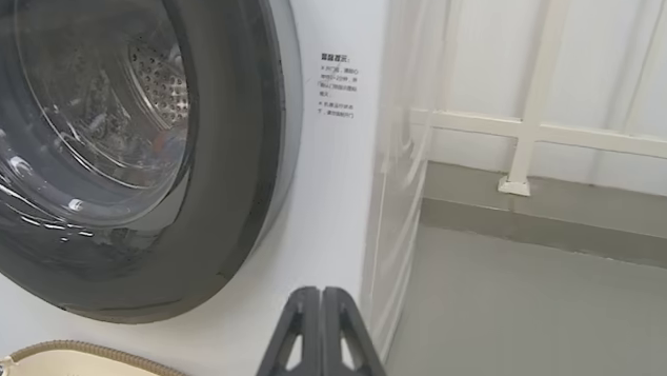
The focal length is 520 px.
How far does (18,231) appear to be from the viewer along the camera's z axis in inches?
20.06

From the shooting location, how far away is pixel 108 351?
1.896 ft

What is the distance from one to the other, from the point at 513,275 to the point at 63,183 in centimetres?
81.1

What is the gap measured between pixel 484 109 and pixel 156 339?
83.3cm

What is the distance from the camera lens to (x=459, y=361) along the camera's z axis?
779 mm

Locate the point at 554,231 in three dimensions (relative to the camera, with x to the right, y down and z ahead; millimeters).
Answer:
(459, 91, 1093)

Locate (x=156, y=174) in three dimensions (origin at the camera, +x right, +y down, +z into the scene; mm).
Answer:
(-170, -13, 485)

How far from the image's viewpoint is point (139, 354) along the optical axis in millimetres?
570

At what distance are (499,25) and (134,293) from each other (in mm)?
887

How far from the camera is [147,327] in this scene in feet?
1.802

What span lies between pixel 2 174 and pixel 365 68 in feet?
1.310

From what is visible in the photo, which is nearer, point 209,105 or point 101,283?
point 209,105

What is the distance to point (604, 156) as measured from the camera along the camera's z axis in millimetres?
1158

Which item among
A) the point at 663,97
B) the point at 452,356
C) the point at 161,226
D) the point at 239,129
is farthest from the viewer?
the point at 663,97

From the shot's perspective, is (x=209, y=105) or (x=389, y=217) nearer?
(x=209, y=105)

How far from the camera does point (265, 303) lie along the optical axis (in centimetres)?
48.3

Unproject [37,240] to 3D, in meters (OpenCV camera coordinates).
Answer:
(-0.303, 0.054, 0.506)

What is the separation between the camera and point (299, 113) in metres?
0.399

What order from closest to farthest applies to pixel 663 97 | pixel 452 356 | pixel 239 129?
pixel 239 129 < pixel 452 356 < pixel 663 97

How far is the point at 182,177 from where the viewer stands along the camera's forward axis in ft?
1.424

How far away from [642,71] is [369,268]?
0.858m

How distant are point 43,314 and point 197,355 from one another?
0.217 m

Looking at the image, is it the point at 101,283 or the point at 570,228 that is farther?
the point at 570,228
